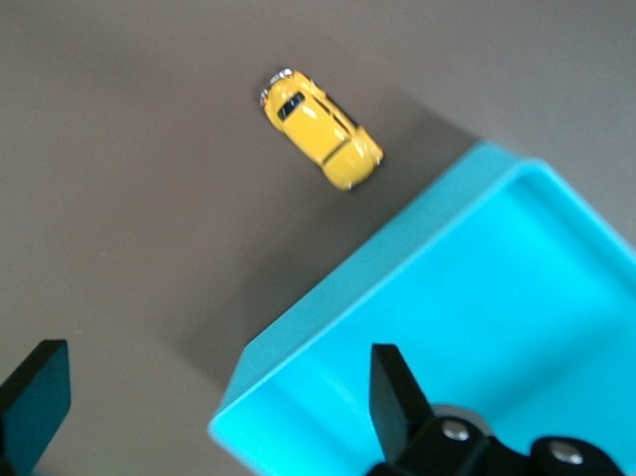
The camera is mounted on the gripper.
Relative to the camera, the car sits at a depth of 399 mm.
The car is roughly 44 mm across.
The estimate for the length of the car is 111 mm.
